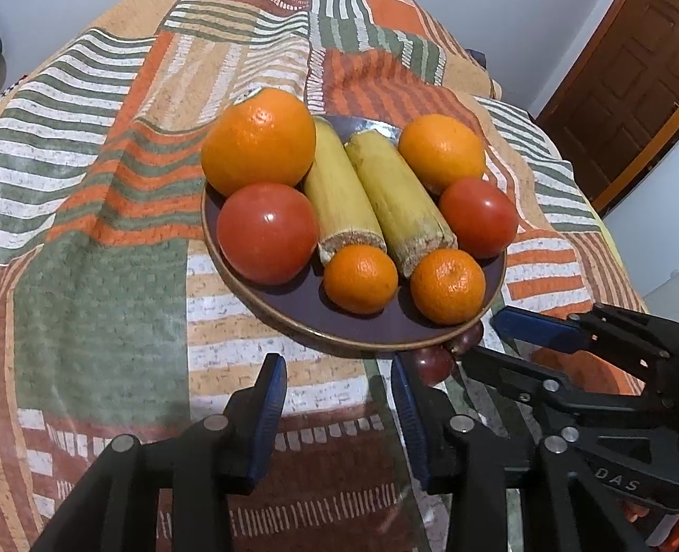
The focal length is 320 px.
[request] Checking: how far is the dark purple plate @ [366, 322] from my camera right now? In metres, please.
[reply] Close to 0.150 m.
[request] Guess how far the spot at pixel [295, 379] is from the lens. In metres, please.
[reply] About 0.139 m from the camera.
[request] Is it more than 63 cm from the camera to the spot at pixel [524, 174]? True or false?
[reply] false
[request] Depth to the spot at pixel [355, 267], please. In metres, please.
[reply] Estimated at 0.138 m.
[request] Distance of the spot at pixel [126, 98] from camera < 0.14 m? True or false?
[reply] false
